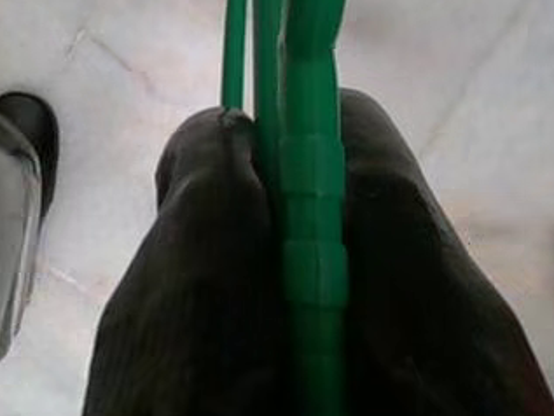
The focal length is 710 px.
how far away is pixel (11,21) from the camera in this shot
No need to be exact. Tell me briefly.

Pixel (11,21) has a depth from the camera of 22 inches.

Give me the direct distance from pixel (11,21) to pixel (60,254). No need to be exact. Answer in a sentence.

A straight line from pixel (11,21) to pixel (60,254) would be 8 inches long.

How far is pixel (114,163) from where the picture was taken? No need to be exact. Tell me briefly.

By my estimate, pixel (114,163) is 24 inches from the camera.

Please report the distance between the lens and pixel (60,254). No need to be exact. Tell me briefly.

In camera coordinates, pixel (60,254) has a depth of 24 inches.

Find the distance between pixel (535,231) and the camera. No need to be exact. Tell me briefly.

Pixel (535,231) appears at a camera distance of 29 inches.

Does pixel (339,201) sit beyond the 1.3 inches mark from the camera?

yep

